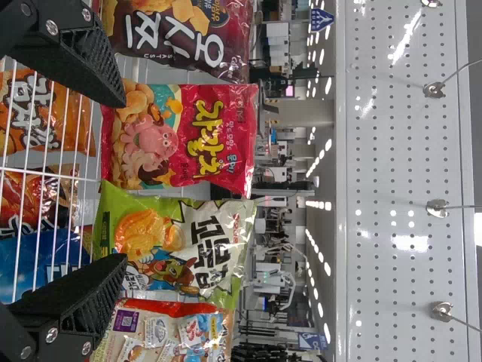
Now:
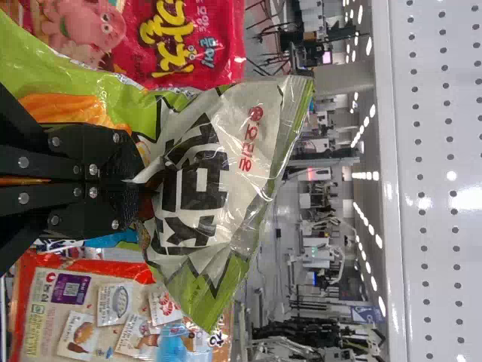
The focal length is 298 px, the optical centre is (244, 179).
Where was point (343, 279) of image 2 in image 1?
[292, 305]
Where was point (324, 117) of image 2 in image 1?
[284, 147]
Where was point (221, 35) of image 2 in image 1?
[240, 152]
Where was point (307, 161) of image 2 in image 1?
[266, 190]
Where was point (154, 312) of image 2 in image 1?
[183, 338]
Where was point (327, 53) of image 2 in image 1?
[290, 87]
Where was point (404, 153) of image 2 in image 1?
[348, 240]
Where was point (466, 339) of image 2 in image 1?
[377, 355]
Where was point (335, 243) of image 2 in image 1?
[286, 269]
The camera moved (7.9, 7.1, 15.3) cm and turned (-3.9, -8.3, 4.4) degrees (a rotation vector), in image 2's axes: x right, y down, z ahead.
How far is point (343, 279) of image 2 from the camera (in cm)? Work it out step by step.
Match in image 1: (292, 305)
Lens distortion: small
With the camera's turn undone = (292, 305) rotated by (3.9, 8.3, -4.4) degrees = (345, 280)
Parallax in x = 345 − 343 = 2 px, too small to triangulate
Depth by eye ≈ 602.9 cm
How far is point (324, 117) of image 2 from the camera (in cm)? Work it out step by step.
Match in image 1: (284, 147)
Lens distortion: small
With the camera's turn undone = (284, 147) rotated by (3.9, 8.3, -4.4) degrees = (326, 120)
Parallax in y = 120 − 117 = 3 px, too small to triangulate
Depth by eye ≈ 631.8 cm
